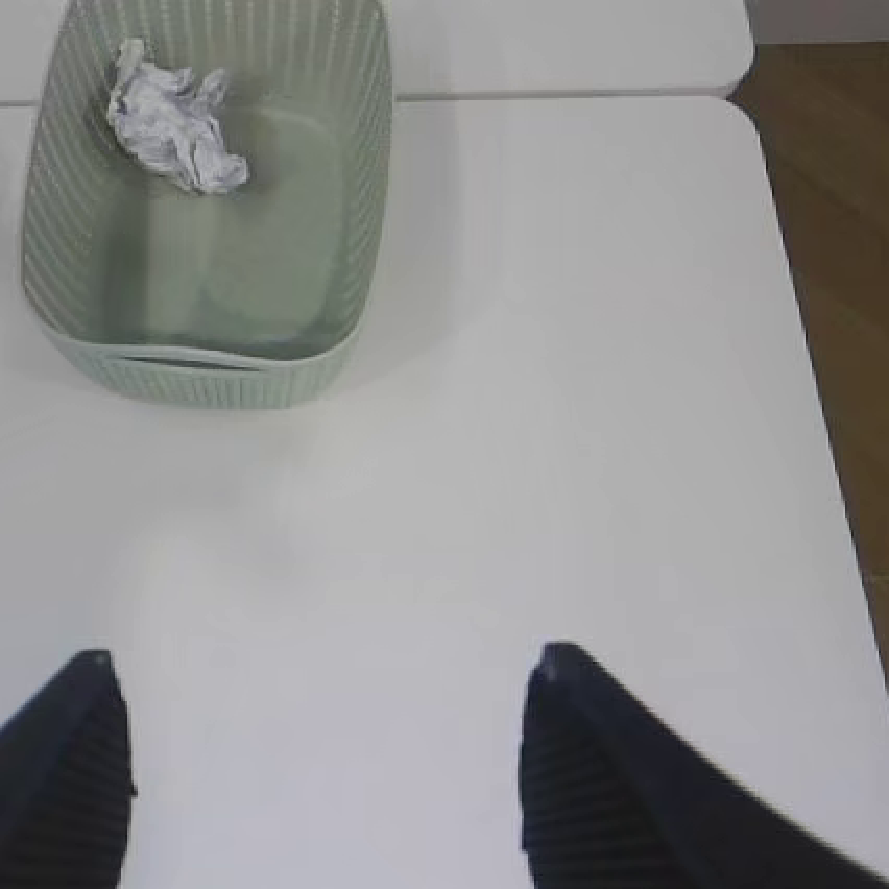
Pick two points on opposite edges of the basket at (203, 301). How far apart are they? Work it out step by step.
Physical size ~ 16.0 cm
Edges: (26, 203), (385, 203)
Size in pixels = 385 - 26 = 359 px
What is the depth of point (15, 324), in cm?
52.0
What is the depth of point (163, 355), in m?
0.425
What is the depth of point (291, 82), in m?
0.550
